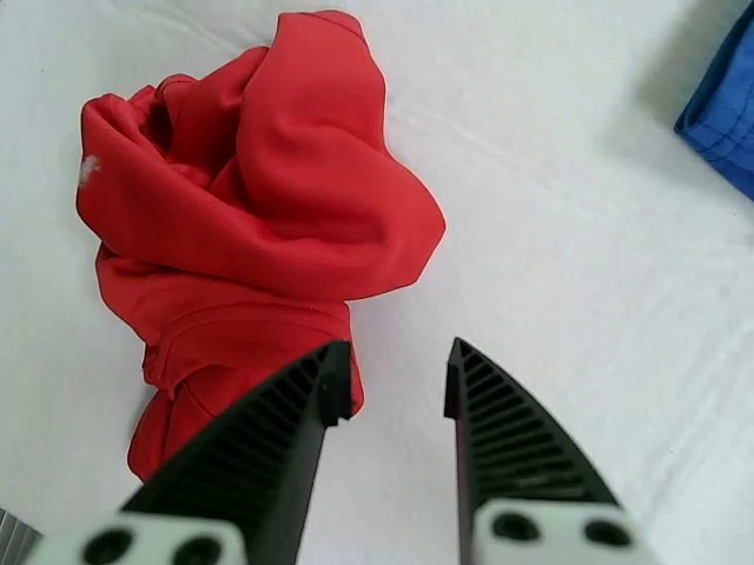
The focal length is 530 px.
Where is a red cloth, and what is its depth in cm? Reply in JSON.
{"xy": [247, 199], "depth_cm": 20.5}
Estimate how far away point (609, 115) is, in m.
0.227
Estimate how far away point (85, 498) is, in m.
0.291
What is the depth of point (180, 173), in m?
0.220
